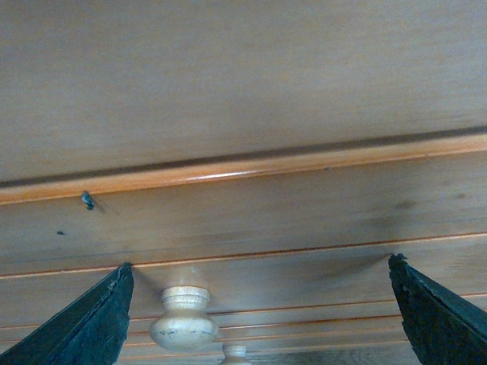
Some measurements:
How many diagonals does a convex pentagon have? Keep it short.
Five diagonals
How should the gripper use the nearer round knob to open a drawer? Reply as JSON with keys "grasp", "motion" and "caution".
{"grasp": "close the fingers on opposite sides of the knob", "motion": "pull slowly straight out from the drawer front", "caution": "keep the fingertips from scraping the wood"}
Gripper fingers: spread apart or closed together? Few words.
Spread apart
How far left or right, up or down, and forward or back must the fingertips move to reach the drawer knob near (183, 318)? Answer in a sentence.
The fingertips will meet the drawer knob near (183, 318) after a gripper-frame move of 0.023 m to the left, 0.018 m down and 0.005 m back.
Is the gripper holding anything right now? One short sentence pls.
No, the gripper isn't holding anything.
